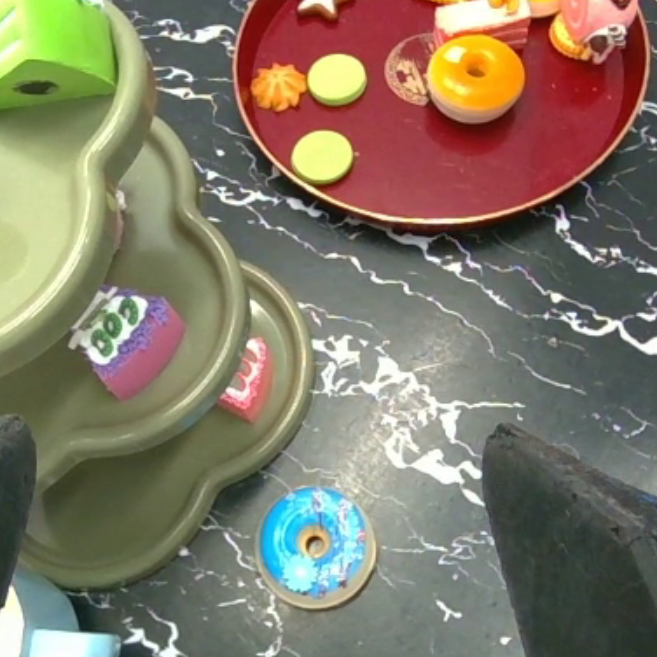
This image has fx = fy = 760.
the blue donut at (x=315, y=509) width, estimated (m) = 0.063
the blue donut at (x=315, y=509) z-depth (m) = 0.442
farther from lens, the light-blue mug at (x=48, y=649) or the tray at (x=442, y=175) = tray
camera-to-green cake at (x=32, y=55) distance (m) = 0.261
